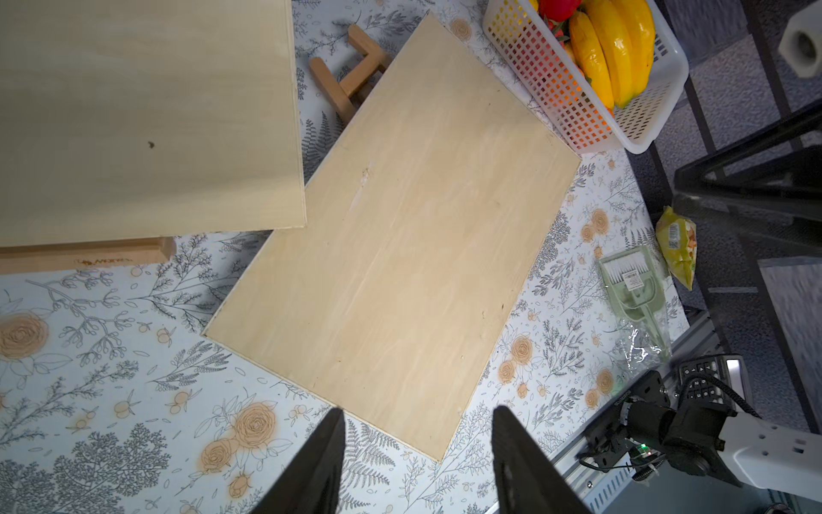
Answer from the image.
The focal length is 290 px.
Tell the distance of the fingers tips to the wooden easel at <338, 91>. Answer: 15.4 inches
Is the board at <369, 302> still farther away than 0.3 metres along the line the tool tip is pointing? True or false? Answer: false
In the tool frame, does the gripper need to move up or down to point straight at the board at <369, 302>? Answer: down
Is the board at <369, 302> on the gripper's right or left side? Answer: left
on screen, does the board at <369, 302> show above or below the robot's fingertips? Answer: above
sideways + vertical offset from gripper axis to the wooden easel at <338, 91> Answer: 3.9 inches to the left / 3.8 inches up
